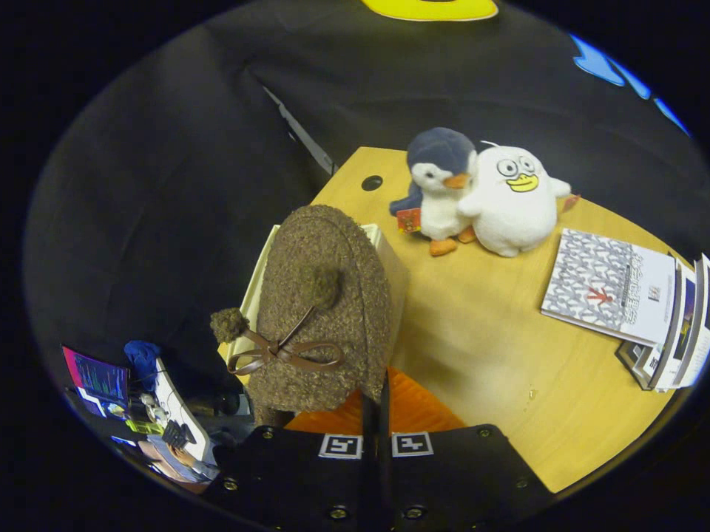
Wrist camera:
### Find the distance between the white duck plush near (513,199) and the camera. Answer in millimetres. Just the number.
263

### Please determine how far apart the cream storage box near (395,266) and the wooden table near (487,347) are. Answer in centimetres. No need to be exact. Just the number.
21

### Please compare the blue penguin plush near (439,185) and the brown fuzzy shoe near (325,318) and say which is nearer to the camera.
brown fuzzy shoe

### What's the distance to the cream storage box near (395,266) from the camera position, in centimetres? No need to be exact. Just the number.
35

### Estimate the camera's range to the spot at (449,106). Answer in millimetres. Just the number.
409

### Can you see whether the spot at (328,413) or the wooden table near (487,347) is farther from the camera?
wooden table near (487,347)

